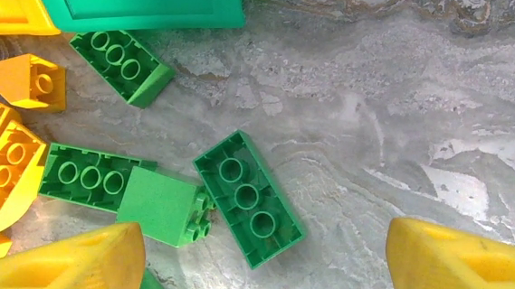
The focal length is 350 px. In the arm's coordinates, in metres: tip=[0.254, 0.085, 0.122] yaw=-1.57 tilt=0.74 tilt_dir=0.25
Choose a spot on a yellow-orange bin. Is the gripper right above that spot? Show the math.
Yellow-orange bin: pixel (5, 4)
Going straight down, the gripper lands at: (309, 217)
Error right in the image ≈ -0.175 m
Error up in the image ≈ 0.130 m
Image right, in the arm's axes = (cos(yaw), sin(yaw)) = (cos(-1.57), sin(-1.57)) = (0.001, -1.000)
Image up, in the arm's axes = (-sin(yaw), cos(yaw)) = (1.000, 0.001)
Move = error right × image right + error up × image up = -0.175 × (0.001, -1.000) + 0.130 × (1.000, 0.001) = (0.130, 0.175) m
New position = tip + move = (0.254, 0.085) + (0.130, 0.175) = (0.384, 0.260) m
Length of the move = √(0.130² + 0.175²) = 0.218 m
Lined up (within 0.02 m)? 0.218 ≥ 0.02, so no
